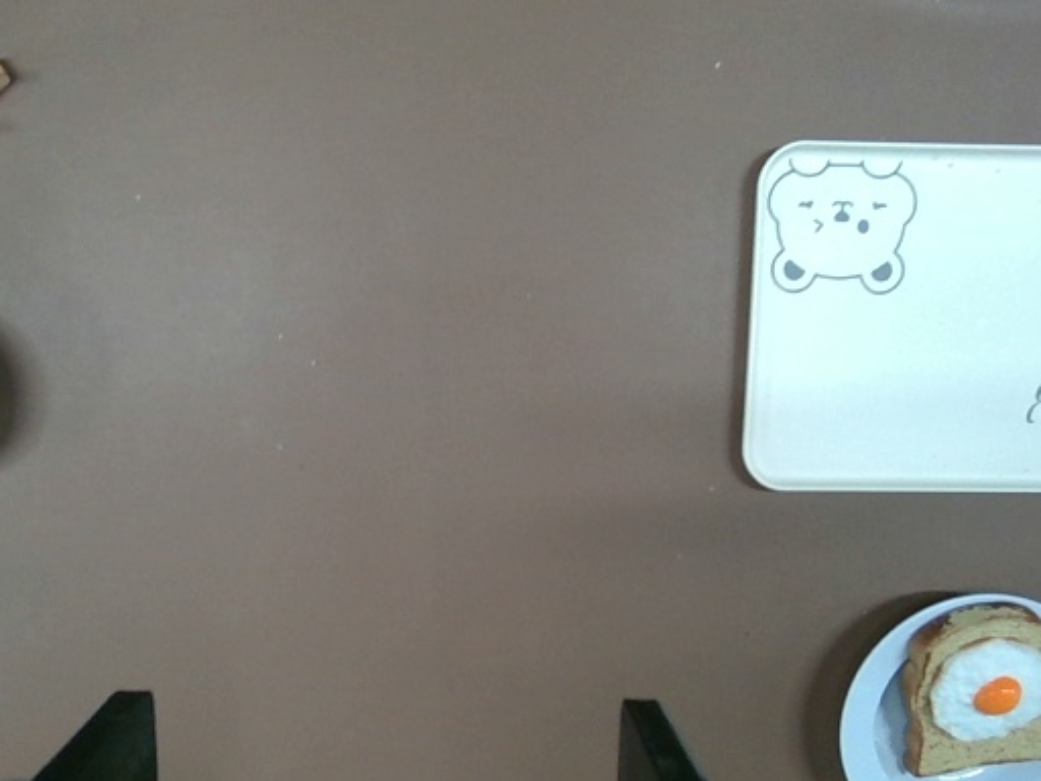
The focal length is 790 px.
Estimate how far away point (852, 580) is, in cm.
63.9
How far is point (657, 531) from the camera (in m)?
0.63
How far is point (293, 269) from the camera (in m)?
0.61
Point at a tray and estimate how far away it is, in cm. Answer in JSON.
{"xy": [917, 302], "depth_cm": 61.2}
